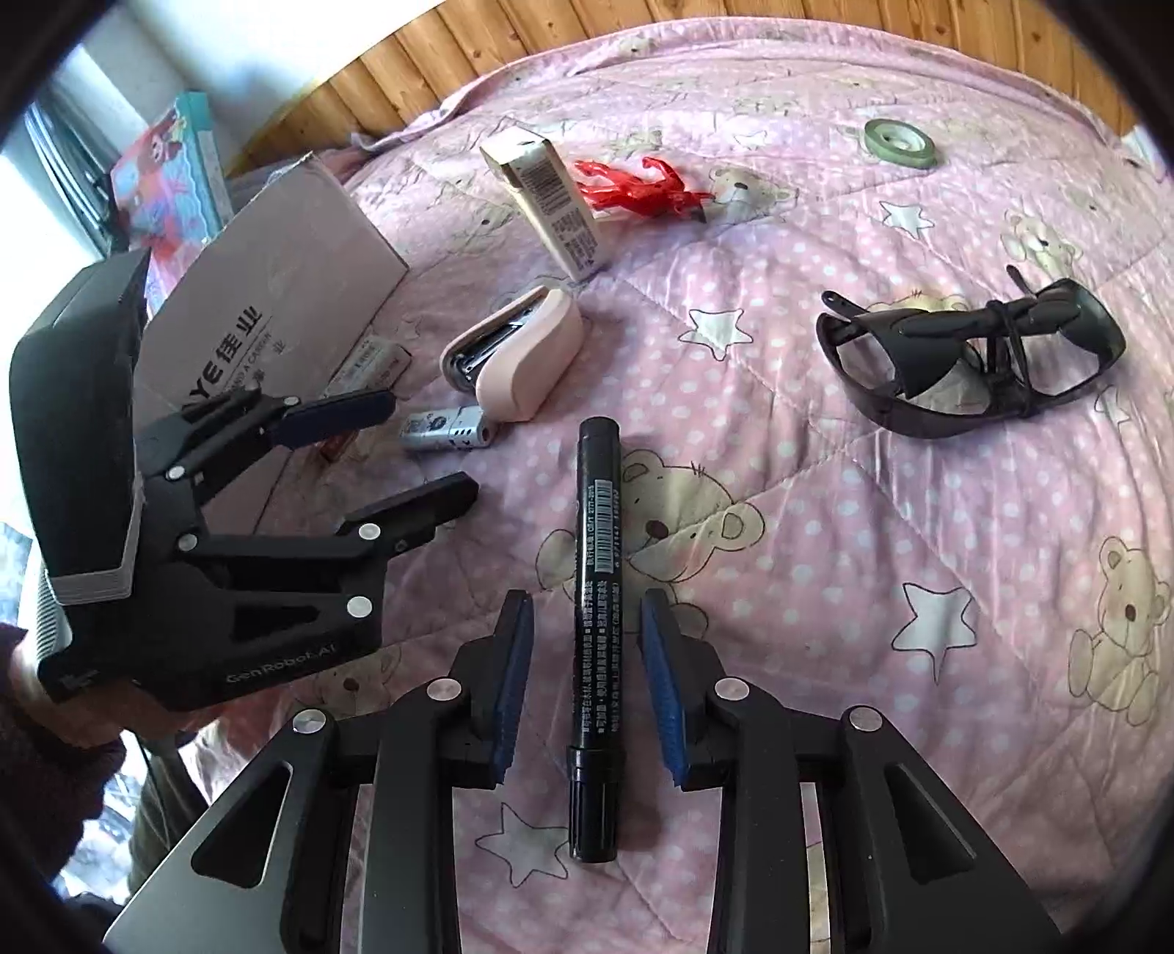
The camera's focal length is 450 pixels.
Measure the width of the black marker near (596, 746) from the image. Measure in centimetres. 1.2 cm.
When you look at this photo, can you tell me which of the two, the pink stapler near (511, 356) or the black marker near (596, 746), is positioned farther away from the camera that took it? The pink stapler.
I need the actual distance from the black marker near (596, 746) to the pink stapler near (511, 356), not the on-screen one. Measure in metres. 0.132 m.
